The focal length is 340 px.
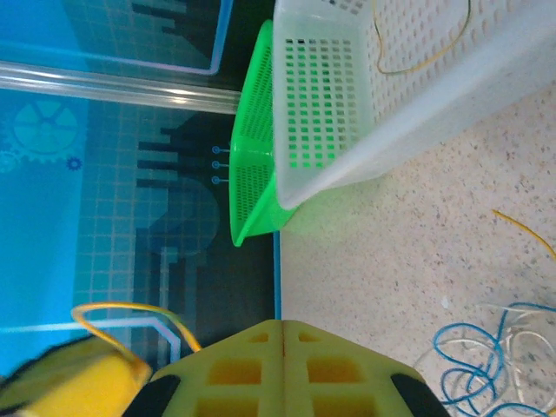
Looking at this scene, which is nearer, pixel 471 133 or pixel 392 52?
pixel 471 133

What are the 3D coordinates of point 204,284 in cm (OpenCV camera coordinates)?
(-16.2, 15.7, 73.7)

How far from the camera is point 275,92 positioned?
39.3cm

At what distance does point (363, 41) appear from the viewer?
395 millimetres

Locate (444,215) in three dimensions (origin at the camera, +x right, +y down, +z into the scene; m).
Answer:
(0.135, 0.003, 0.278)

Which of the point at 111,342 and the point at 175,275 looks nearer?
the point at 111,342

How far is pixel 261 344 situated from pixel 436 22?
1.024 ft

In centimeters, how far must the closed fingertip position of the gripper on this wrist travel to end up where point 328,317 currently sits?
40.7

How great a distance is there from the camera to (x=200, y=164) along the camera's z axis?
0.78m

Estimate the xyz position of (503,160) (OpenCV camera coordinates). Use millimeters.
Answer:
(152, -35, 228)

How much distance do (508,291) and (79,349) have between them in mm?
255

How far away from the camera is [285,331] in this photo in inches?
3.24

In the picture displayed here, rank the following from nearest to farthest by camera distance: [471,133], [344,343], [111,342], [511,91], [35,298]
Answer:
[344,343] → [111,342] → [511,91] → [471,133] → [35,298]

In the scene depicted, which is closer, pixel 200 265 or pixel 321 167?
pixel 321 167

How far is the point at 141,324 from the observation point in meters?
0.69

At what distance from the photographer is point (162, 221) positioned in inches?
28.95

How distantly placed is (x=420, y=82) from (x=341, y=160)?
138 mm

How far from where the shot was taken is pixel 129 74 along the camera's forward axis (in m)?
0.72

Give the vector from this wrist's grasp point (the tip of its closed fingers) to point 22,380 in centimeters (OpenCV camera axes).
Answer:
(-12.2, 4.4, 6.5)

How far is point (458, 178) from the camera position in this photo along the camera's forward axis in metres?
0.27

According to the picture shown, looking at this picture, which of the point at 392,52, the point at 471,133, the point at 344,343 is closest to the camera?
the point at 344,343

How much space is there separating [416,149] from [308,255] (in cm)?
30.8

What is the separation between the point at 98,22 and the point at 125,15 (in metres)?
0.06

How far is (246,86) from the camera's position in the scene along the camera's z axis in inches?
24.57

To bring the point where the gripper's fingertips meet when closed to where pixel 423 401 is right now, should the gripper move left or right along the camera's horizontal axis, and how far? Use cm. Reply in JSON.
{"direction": "right", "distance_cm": 2.2}

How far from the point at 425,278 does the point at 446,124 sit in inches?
5.38

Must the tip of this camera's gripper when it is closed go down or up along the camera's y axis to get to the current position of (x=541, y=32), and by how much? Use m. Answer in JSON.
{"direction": "up", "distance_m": 0.090}
